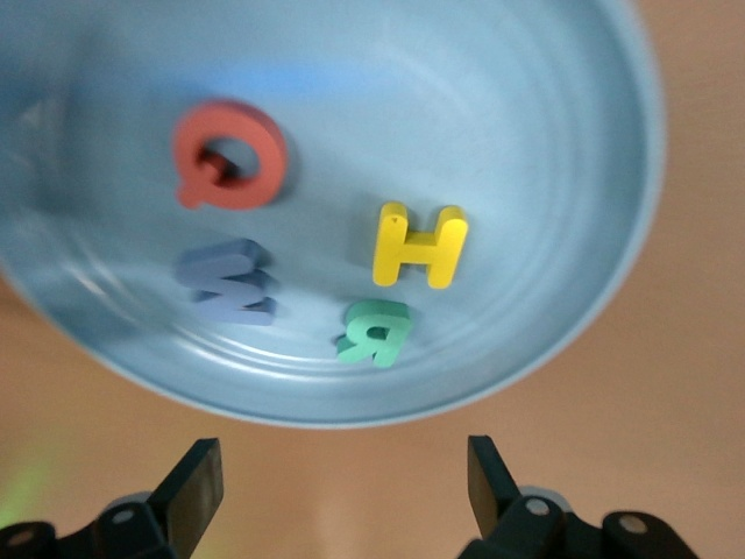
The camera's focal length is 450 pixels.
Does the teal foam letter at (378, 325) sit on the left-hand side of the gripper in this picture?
no
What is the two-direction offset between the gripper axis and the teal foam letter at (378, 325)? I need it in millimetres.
right 12mm, up 40mm
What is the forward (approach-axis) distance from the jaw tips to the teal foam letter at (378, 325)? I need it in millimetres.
19mm
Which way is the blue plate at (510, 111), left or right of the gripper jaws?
right
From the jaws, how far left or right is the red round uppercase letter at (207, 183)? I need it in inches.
left 1.5in
